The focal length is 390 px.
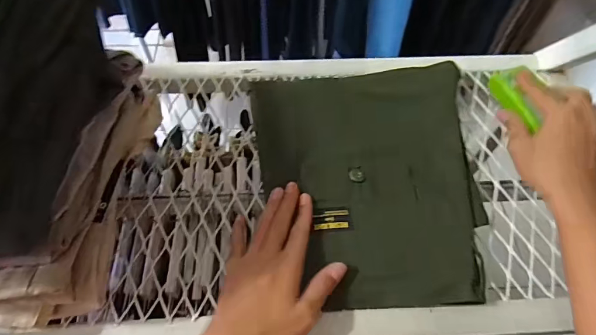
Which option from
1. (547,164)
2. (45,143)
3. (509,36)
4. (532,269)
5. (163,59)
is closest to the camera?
(45,143)

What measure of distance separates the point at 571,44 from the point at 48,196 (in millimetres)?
662

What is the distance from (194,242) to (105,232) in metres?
0.092

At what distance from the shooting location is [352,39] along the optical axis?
1.505 m

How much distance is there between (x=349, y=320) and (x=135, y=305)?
0.219 m

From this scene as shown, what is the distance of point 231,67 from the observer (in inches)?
22.73

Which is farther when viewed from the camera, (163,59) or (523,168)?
(163,59)

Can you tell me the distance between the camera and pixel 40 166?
0.302m

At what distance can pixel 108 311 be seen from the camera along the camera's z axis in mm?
394

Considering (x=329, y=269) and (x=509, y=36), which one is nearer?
(x=329, y=269)

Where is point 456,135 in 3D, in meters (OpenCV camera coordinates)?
(0.203, -0.041, 0.504)

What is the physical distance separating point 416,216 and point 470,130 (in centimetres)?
17.1

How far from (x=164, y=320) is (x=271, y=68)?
1.190 feet

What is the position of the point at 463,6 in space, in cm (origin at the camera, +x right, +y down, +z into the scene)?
(55.7, -54.1, 132.7)

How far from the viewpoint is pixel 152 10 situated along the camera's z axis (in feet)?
4.163

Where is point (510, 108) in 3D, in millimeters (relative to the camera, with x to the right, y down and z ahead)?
(249, -69, 462)

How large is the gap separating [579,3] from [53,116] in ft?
6.673

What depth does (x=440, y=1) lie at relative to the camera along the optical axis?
4.332 ft

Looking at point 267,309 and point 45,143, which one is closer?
point 45,143

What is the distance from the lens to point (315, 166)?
0.478 metres

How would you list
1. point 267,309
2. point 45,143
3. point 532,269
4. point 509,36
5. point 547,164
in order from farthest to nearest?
point 509,36, point 532,269, point 547,164, point 267,309, point 45,143

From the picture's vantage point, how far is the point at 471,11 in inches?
53.09

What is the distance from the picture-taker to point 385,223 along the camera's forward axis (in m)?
0.440
